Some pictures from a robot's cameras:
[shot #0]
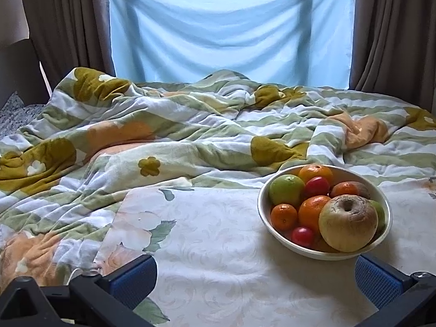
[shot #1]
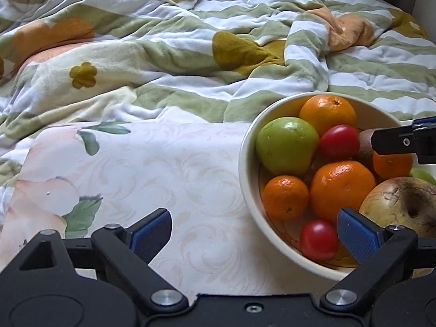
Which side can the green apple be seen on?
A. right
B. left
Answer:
A
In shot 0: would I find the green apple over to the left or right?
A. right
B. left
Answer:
A
